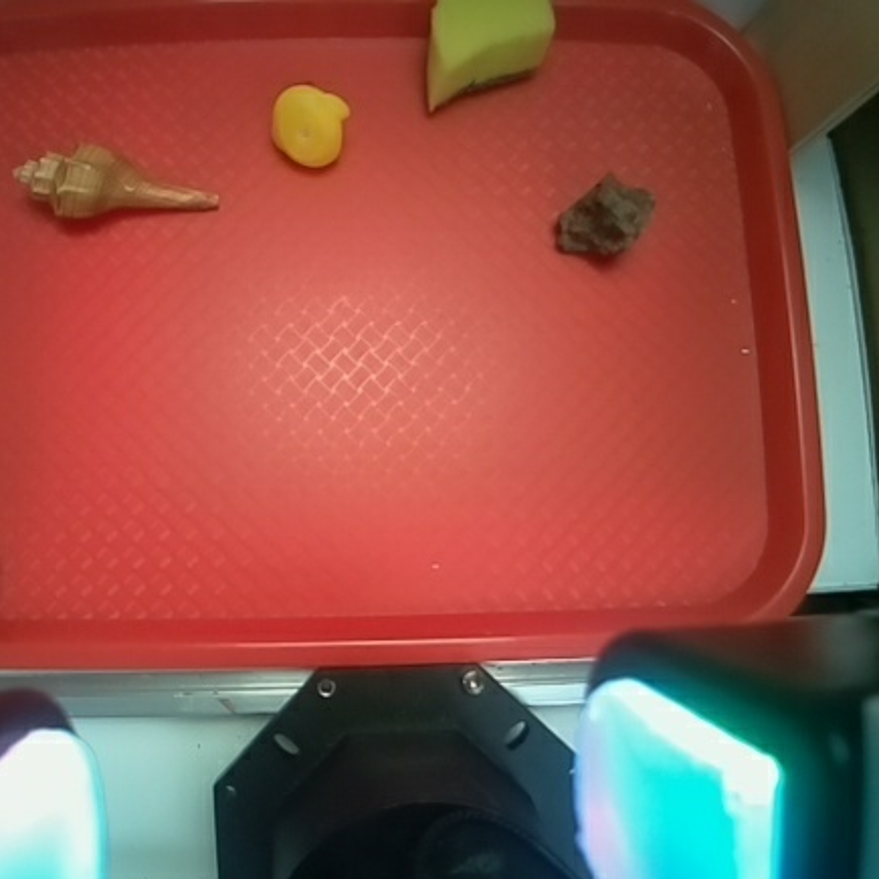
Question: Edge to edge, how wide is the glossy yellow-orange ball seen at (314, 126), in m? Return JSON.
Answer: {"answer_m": 0.031}

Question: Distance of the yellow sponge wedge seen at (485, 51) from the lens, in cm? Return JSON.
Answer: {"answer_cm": 27.9}

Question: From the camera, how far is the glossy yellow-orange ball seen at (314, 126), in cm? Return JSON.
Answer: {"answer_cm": 28.2}

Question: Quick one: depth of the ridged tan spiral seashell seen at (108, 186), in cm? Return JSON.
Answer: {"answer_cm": 28.3}

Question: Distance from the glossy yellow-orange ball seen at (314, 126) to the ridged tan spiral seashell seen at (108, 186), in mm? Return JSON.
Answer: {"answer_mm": 93}

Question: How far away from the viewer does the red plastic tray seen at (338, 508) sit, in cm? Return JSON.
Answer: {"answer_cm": 29.2}

